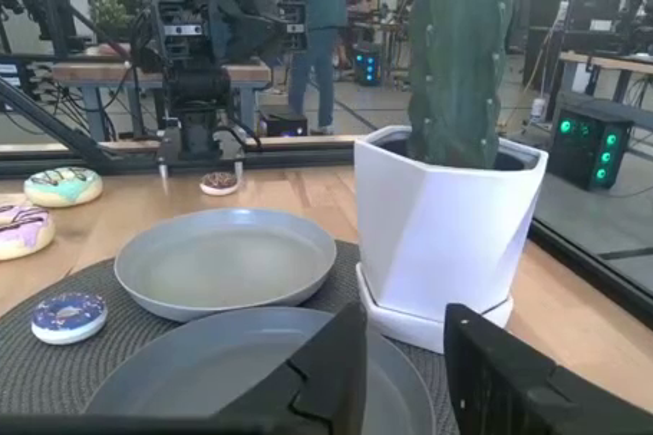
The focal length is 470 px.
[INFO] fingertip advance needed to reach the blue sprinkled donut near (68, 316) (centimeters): 20.3
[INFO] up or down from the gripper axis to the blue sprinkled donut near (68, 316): down
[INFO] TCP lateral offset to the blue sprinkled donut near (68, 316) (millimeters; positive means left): 221
